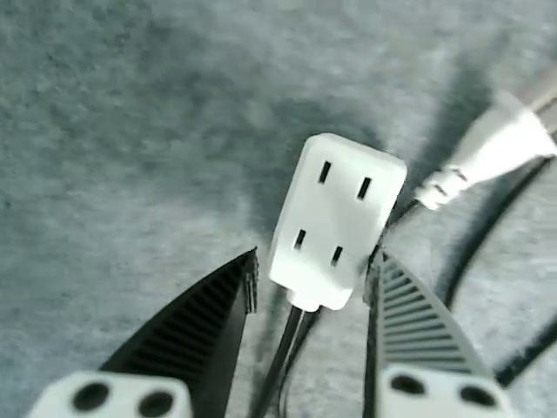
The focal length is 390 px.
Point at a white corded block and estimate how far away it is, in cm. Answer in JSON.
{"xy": [346, 183], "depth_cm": 12.1}
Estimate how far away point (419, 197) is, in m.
0.133
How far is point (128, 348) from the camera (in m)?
0.087
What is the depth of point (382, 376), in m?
0.077
